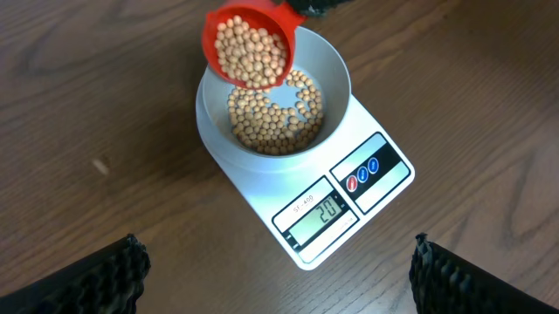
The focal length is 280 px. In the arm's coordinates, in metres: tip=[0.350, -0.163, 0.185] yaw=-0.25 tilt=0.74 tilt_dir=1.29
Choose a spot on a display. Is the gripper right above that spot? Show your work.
Display: at (327, 209)
Where the gripper would land: (274, 245)
Gap right in the image: about 0.049 m
Gap up in the image: about 0.034 m
Image right, in the arm's axes = (cos(yaw), sin(yaw)) = (cos(-0.25), sin(-0.25)) = (0.969, -0.247)
Image up, in the arm's axes = (-sin(yaw), cos(yaw)) = (0.247, 0.969)
Move = gap right * image right + gap up * image up = 0.049 * (0.969, -0.247) + 0.034 * (0.247, 0.969) = (0.056, 0.021) m
New position = tip + move = (0.350, -0.163) + (0.056, 0.021) = (0.406, -0.142) m
Distance to move = sqrt(0.056^2 + 0.021^2) = 0.060 m
Lined up (within 0.02 m)? 0.060 >= 0.02, so no
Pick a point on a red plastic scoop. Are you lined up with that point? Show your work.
Red plastic scoop: at (278, 18)
Where the gripper would land: (274, 245)
Gap right in the image: about -0.001 m
Gap up in the image: about 0.135 m
Image right, in the arm's axes = (cos(yaw), sin(yaw)) = (cos(-0.25), sin(-0.25)) = (0.969, -0.247)
Image up, in the arm's axes = (-sin(yaw), cos(yaw)) = (0.247, 0.969)
Move = gap right * image right + gap up * image up = -0.001 * (0.969, -0.247) + 0.135 * (0.247, 0.969) = (0.032, 0.131) m
New position = tip + move = (0.350, -0.163) + (0.032, 0.131) = (0.382, -0.032) m
Distance to move = sqrt(0.032^2 + 0.131^2) = 0.135 m
Lined up (within 0.02 m)? 0.135 >= 0.02, so no
